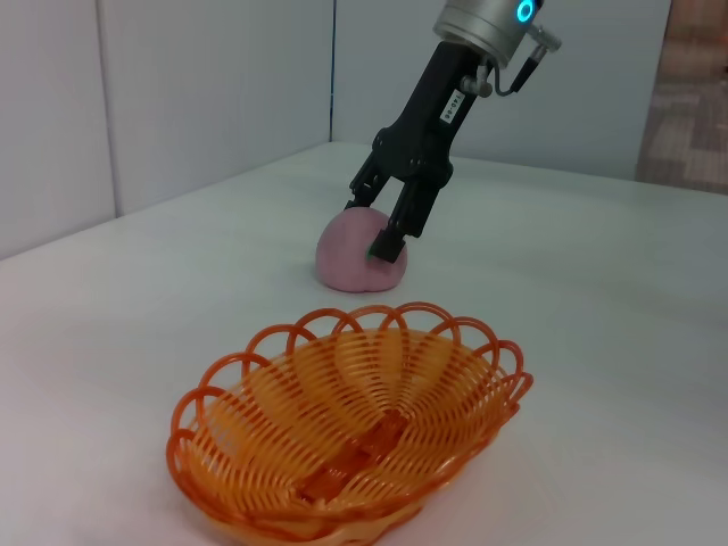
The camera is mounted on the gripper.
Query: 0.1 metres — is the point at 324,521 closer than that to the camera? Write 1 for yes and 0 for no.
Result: 0
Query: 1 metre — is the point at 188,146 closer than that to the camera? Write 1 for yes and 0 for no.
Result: 1
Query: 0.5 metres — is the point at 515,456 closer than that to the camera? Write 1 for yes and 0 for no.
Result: 1
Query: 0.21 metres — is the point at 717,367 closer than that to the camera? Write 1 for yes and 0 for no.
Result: 0
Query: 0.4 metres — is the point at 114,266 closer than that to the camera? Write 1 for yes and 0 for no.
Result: 0
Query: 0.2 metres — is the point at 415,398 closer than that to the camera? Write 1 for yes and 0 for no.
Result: 0
